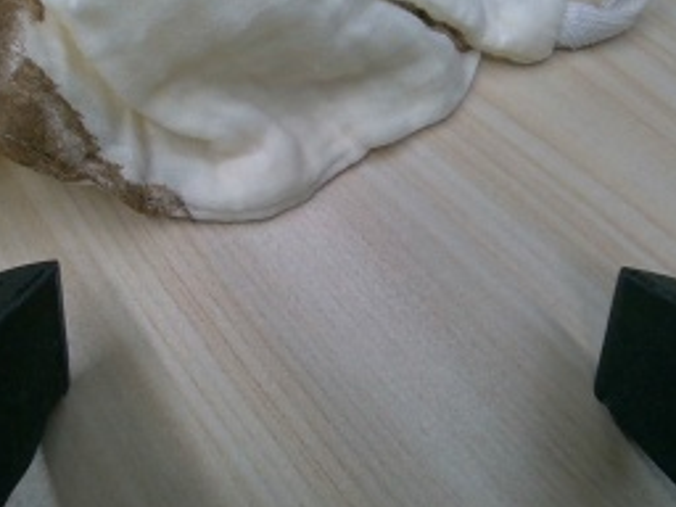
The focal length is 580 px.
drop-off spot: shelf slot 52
Query: Guess how far the point at (418, 133) is from the lens. Use cm.
Result: ~12.5cm
Query: How far does the camera sit from the point at (196, 257)? Use cm.
Result: ~10.7cm
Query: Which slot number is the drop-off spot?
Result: The drop-off spot is shelf slot 52.
Query: Given the point at (508, 99) and the point at (286, 257), return the one farther from the camera.
Result: The point at (508, 99)
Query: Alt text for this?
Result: A cream and brown fabric item lies on a pale wood-grain surface, beyond two dark gripper fingers.
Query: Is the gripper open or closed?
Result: It's open.
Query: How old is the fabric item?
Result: Can't tell from the photo.
Query: How far is the cloth located at (244, 56) from me, looking through this camera? Use cm.
Result: ~10.4cm
